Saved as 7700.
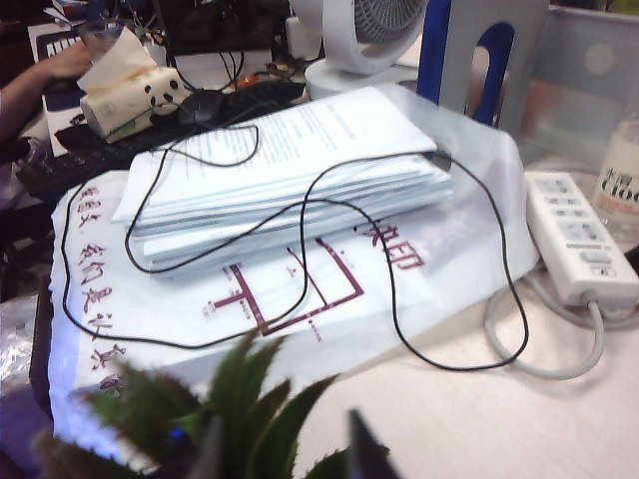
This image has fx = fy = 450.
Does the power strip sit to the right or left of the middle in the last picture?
Right
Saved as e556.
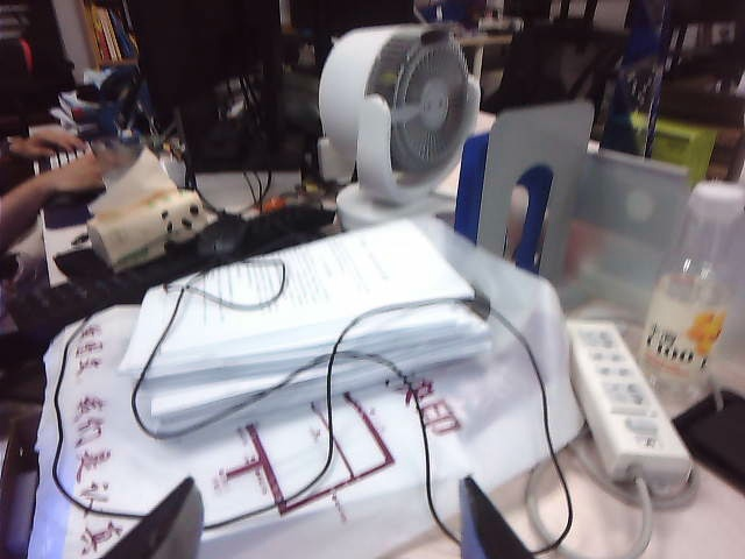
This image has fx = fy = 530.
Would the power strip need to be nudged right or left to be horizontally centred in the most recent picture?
Left
